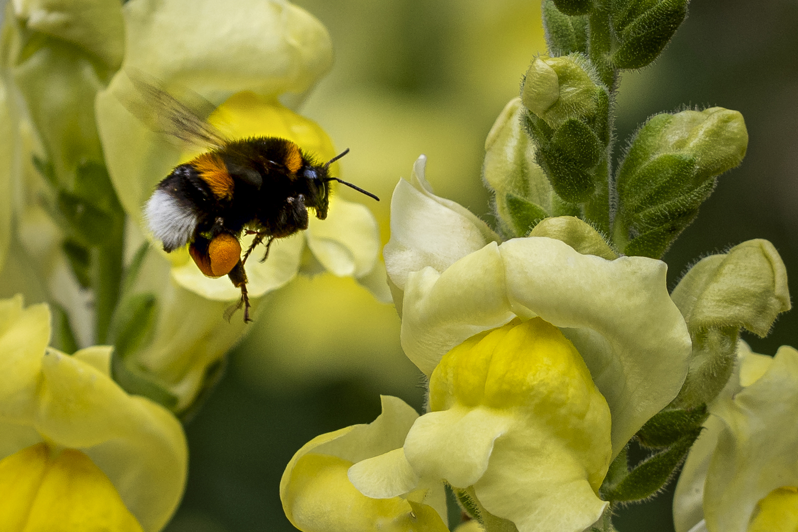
<question>How wide should I open the fingers to get around the green flower bud at (x=727, y=312)?</question>
<answer>0.8 cm wide.</answer>
<question>Looking at this picture, how long is the bee in flight at (x=230, y=188)?</question>
<answer>Approximately 2.1 cm.</answer>
<question>Between the green flower bud at (x=727, y=312) and the bee in flight at (x=230, y=188), how far is it?</question>
<answer>5.0 cm or so.</answer>
